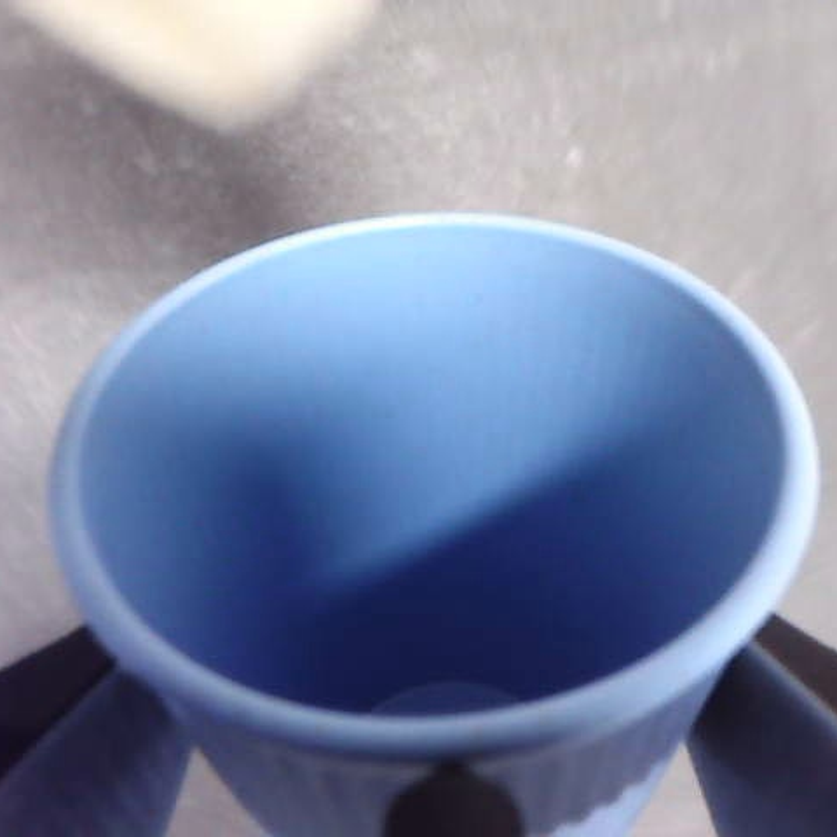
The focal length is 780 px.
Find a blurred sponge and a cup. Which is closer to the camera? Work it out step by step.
Blurred sponge: at (203, 42), depth ≈ 22.6 cm
Cup: at (428, 490), depth ≈ 13.4 cm
Compare the depths: 13.4 < 22.6
Closer: cup
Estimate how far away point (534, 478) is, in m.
0.130
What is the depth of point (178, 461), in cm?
10.0
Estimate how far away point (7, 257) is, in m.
0.189
